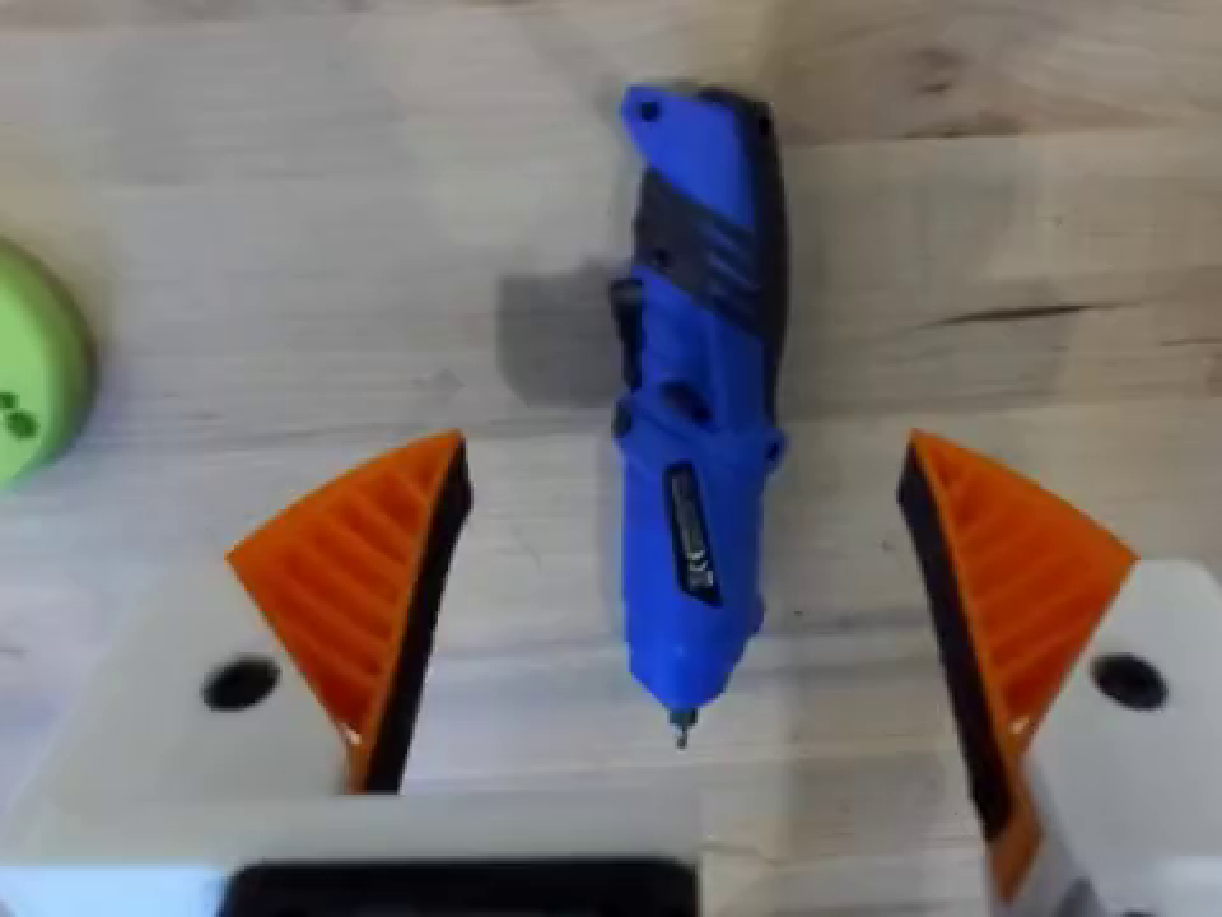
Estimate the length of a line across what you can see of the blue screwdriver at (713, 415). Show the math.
Physical size ≈ 5.4 cm
Opposite edges: (614, 415), (775, 415)
Size in the image = 775 - 614 = 161 px
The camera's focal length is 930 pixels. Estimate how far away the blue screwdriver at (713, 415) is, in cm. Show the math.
Distance = focal length * physical size / size in the image = 930 * 5.4 / 161 = 31.2 cm
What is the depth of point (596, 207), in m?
0.332
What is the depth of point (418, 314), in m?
0.339
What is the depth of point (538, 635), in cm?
37.7
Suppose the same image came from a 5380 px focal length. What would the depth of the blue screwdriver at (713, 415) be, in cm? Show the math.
Distance = focal length * physical size / size in the image = 5380 * 5.4 / 161 = 180.4 cm
